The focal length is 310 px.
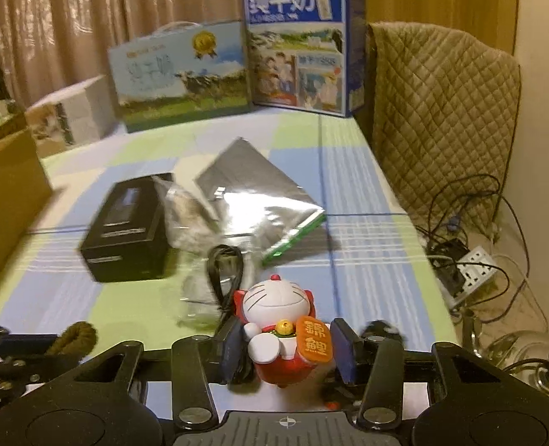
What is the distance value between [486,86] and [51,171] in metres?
0.987

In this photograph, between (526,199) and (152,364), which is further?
(526,199)

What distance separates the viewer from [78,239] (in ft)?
1.119

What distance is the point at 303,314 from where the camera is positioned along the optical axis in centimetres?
13.4

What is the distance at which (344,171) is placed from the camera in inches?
15.94

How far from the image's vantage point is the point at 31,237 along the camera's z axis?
1.173 ft

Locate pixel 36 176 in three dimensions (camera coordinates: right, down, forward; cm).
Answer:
(-39.2, -8.6, 40.6)

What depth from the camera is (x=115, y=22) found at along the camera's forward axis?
1.171m

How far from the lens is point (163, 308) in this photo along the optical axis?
9.79 inches

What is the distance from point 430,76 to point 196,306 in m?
0.660

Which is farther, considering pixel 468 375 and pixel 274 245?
pixel 274 245

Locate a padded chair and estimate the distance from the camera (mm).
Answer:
(444,118), 625 mm

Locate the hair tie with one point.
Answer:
(78, 337)

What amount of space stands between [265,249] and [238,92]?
1.408 ft

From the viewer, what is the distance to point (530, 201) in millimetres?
588

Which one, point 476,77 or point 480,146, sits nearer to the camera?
point 476,77

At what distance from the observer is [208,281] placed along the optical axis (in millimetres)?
208

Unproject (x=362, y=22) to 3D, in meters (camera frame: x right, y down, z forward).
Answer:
(0.160, -0.385, 0.494)

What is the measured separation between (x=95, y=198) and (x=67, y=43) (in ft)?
5.080
